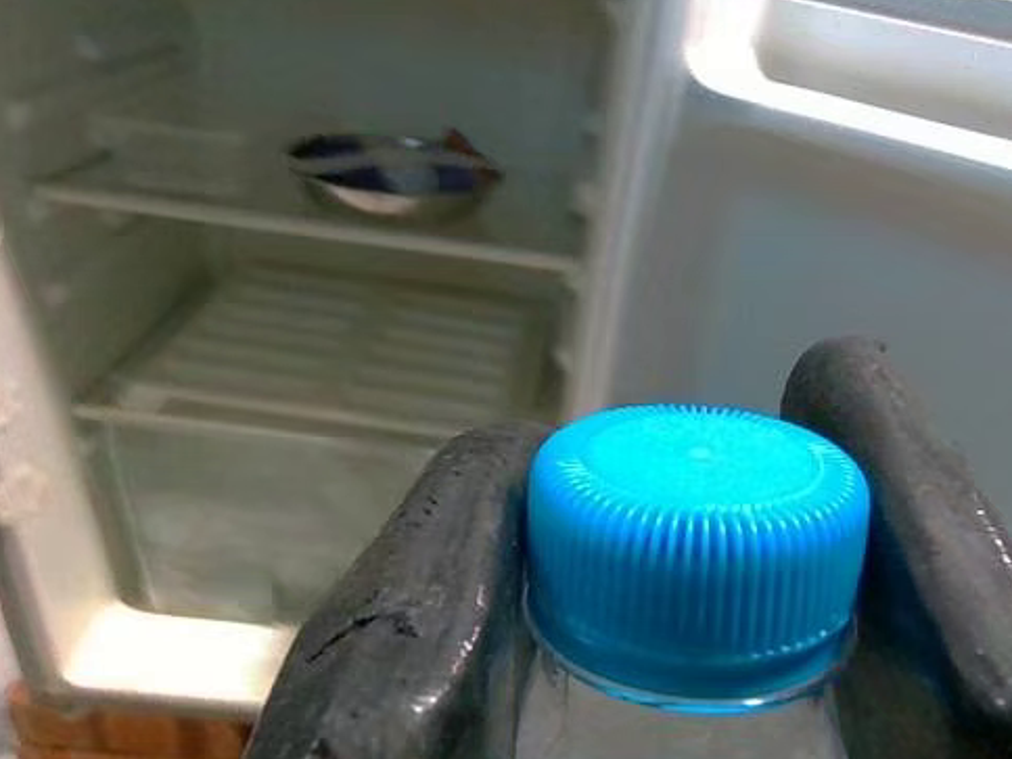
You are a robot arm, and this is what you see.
[request] Jaw opening for the blue ribbed cap located at x=697, y=534? A rough figure will do.
[reply] 3 cm
[request] which of the fridge located at x=956, y=132 and the blue ribbed cap located at x=697, y=534 does the camera see from farther away
A: the blue ribbed cap
B: the fridge
[reply] B
